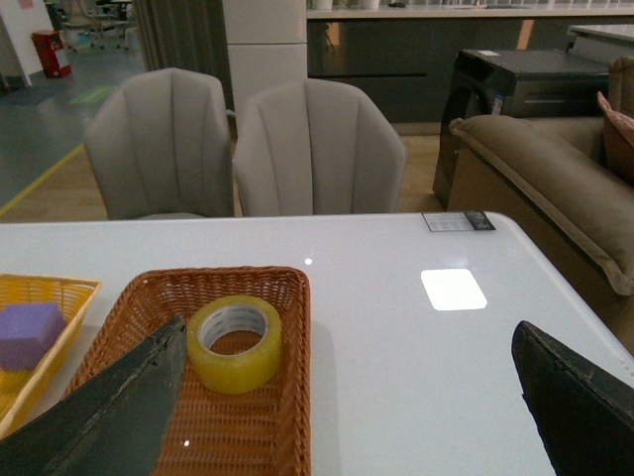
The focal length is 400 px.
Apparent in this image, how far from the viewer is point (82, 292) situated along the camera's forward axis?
55.4cm

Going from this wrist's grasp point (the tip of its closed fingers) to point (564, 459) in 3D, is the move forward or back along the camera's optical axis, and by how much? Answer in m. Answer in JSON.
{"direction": "back", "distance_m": 0.021}

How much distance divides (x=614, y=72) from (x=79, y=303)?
1.732 m

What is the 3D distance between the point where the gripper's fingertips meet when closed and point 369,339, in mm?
464

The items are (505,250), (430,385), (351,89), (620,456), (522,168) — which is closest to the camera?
(620,456)

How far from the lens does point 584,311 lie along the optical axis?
613 millimetres

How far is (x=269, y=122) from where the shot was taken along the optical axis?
98.5 centimetres

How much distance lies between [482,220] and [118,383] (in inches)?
33.51

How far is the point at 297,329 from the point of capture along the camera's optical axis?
1.530 ft

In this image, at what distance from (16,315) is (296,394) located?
14.44 inches

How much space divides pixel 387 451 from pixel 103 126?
111.7 centimetres

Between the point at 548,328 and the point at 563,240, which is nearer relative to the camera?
the point at 548,328

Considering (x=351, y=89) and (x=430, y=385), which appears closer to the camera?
(x=430, y=385)

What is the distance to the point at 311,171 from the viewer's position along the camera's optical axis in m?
1.039

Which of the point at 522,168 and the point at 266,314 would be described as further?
the point at 522,168

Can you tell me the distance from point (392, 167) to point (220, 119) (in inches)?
19.29

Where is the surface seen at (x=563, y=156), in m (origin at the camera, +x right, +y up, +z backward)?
(0.732, 0.258, -1.165)

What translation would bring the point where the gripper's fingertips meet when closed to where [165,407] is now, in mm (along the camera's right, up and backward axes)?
(-42, -14, 12)

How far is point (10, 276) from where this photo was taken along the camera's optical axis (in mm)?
550

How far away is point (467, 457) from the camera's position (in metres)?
0.415

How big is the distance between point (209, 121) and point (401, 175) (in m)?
0.541

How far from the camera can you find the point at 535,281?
26.50 inches

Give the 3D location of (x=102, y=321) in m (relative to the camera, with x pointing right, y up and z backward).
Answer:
(-0.307, -0.113, -0.560)

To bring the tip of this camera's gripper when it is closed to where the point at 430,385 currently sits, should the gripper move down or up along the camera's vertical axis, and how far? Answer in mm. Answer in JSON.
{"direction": "down", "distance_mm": 154}

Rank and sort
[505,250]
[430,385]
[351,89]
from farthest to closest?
[351,89] → [505,250] → [430,385]

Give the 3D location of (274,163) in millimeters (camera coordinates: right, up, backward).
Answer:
(-109, 204, -1013)

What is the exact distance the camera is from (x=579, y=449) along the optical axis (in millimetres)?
77
